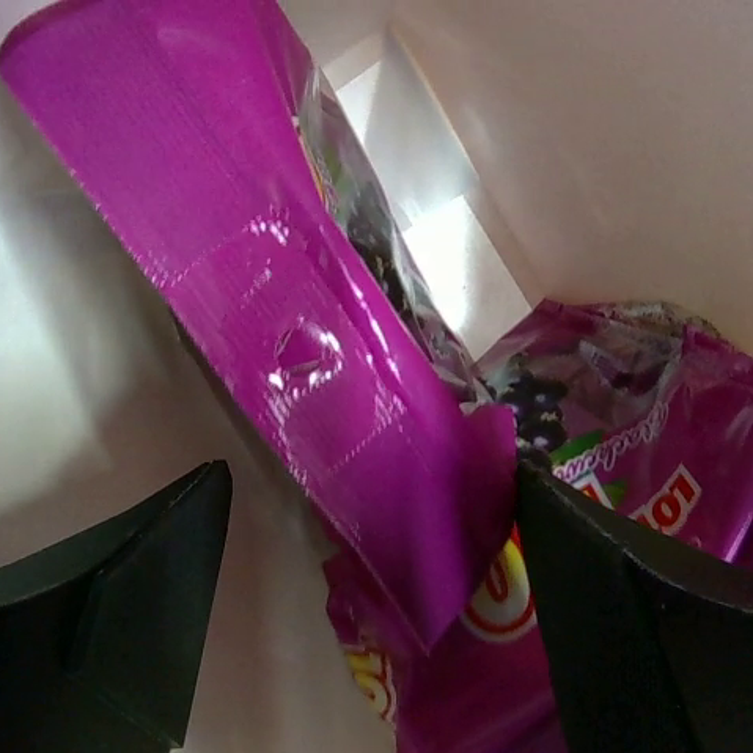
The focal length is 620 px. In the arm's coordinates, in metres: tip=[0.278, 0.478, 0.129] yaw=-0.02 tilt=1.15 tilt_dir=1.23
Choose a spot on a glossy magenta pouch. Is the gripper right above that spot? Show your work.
Glossy magenta pouch: at (191, 113)
Spot straight below the gripper: (366, 461)
Error right in the image ≈ -0.055 m
Error up in the image ≈ 0.058 m
Image right, in the arm's axes = (cos(yaw), sin(yaw)) = (cos(-0.02), sin(-0.02)) = (1.000, -0.020)
Image up, in the arm's axes = (-sin(yaw), cos(yaw)) = (0.020, 1.000)
Move = error right · image right + error up · image up = -0.055 · (1.000, -0.020) + 0.058 · (0.020, 1.000) = (-0.054, 0.059) m
Goal = tip + move = (0.278, 0.478) + (-0.054, 0.059) = (0.224, 0.537) m
Distance to move = √((-0.054)² + 0.059²) = 0.080 m
Lined up (within 0.02 m)? 0.080 ≥ 0.02, so no
